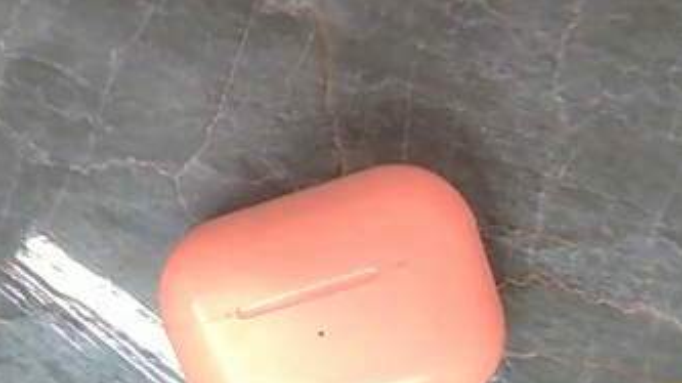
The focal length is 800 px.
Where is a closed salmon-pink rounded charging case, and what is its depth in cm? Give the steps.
Pixel: (332, 302)
Endpoints: (179, 362), (487, 262)
Size in pixels = √((487 − 179)² + (362 − 262)²) = 324 px
Actual size ≈ 5.7 cm
Distance from the camera = focal length × actual size ÷ size in pixels = 800 × 5.7 ÷ 324 = 14.1 cm
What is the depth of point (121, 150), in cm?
16.1
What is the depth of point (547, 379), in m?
0.154
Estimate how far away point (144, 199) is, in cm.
16.1
